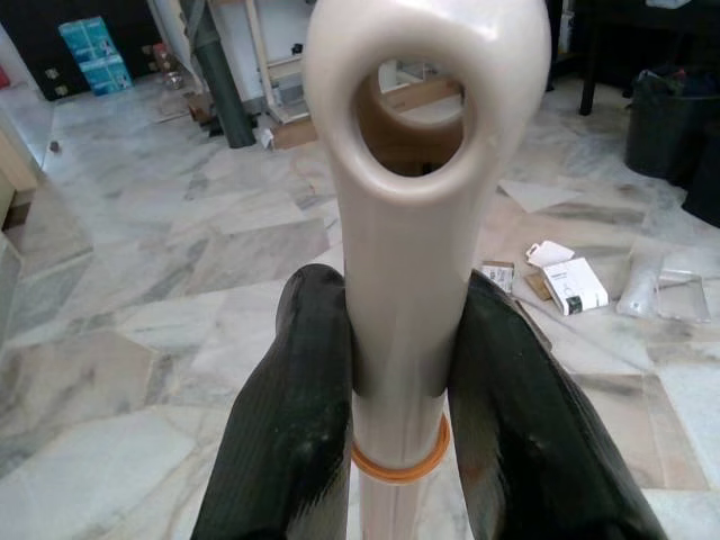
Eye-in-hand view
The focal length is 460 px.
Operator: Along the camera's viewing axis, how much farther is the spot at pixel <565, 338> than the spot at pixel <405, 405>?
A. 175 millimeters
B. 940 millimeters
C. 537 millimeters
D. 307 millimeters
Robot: B
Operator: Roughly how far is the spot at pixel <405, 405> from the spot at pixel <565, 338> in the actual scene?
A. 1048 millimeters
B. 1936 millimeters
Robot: A
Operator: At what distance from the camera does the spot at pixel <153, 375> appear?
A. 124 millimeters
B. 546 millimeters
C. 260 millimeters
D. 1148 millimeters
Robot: D
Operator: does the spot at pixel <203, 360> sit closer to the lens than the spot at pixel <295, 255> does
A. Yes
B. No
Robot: A
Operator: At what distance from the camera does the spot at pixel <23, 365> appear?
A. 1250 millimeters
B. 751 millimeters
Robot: A
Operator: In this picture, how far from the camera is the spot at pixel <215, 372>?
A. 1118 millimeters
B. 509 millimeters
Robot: A
